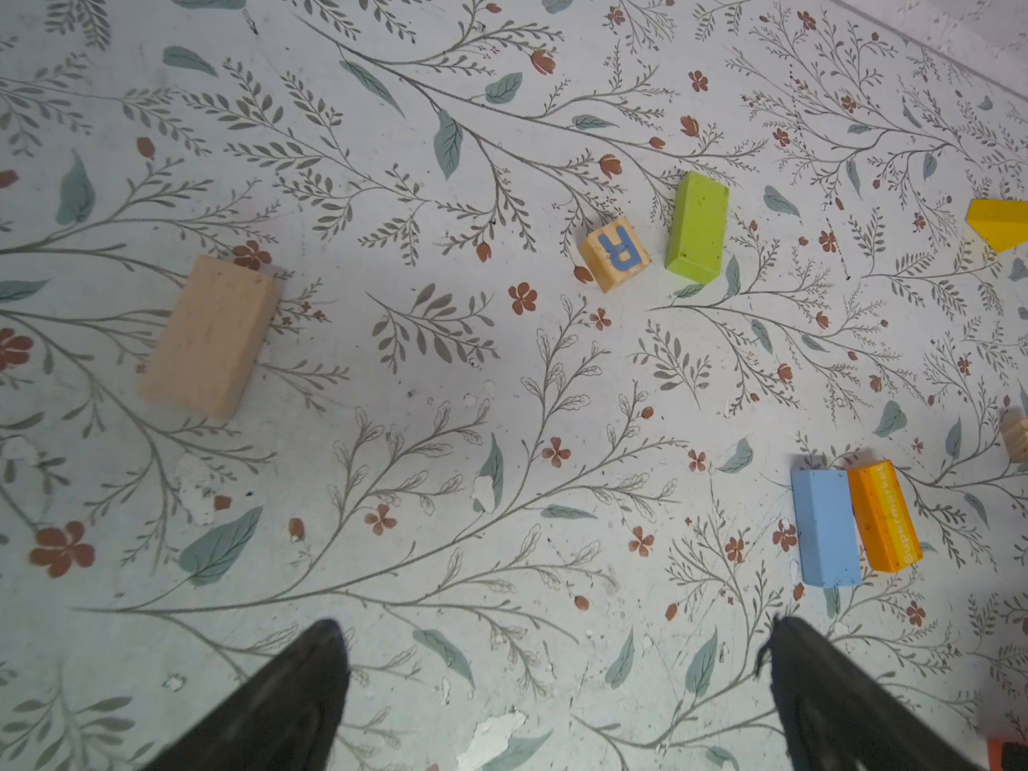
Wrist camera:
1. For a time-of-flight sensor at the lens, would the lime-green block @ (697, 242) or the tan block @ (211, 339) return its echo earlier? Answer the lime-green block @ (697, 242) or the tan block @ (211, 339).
the tan block
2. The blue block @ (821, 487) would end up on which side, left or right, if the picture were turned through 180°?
left
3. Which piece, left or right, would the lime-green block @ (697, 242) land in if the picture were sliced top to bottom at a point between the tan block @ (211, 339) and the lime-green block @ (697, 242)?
right
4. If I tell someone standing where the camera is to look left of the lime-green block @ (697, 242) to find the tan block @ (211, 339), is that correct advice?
yes
